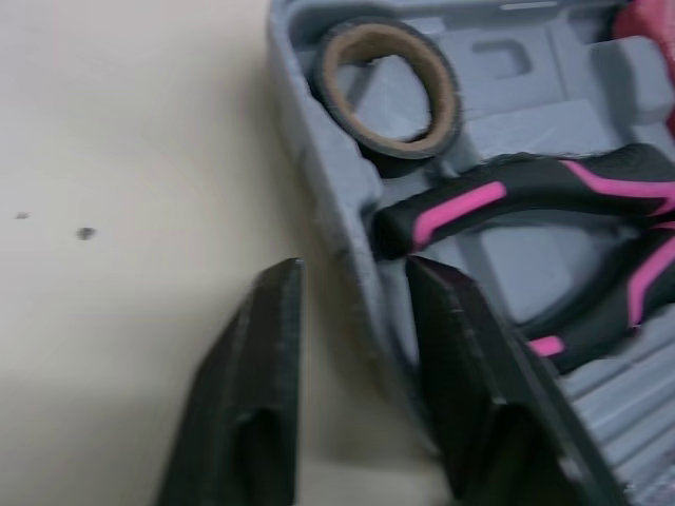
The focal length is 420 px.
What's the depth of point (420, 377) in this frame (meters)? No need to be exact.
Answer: 0.08 m.
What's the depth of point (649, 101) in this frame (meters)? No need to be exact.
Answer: 0.14 m.
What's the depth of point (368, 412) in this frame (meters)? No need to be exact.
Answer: 0.10 m.
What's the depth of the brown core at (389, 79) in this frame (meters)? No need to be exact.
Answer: 0.11 m.
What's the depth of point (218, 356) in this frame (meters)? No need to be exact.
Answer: 0.06 m.
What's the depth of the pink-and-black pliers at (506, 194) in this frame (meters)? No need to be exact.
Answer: 0.10 m.
